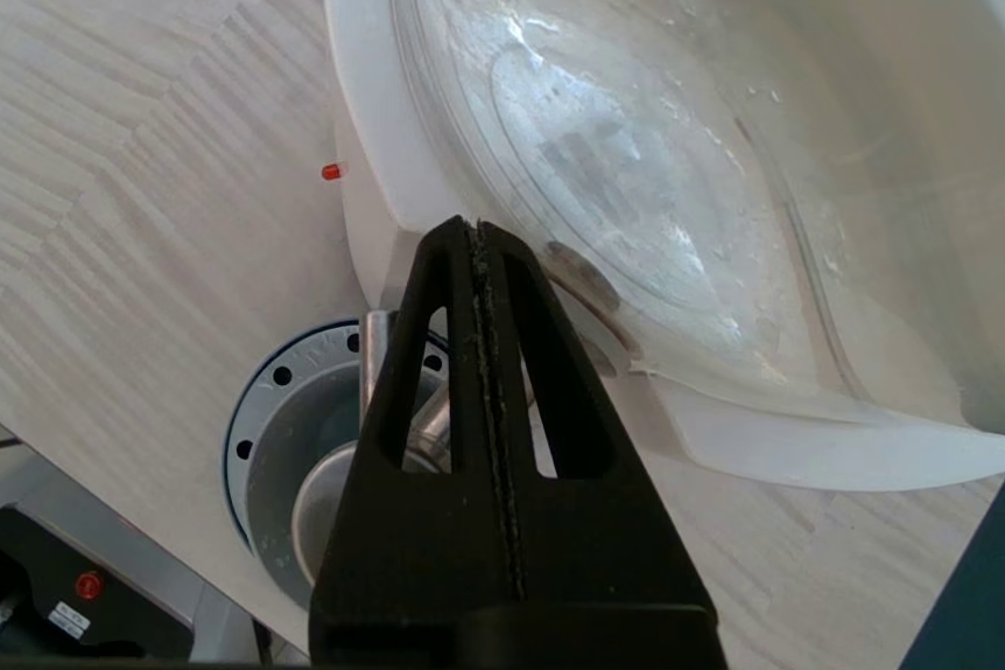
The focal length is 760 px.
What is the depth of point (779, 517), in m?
0.370
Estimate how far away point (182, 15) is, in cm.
39.3
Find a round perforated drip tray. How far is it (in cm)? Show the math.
Location: (296, 420)
Opposite edges: (256, 556), (324, 327)
Apparent size = √((324 - 256)² + (556 - 327)²) = 239 px
Physical size ≈ 9.9 cm
Distance = focal length · physical size / apparent size = 760 · 9.9 / 239 = 31.5 cm
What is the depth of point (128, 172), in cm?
38.1
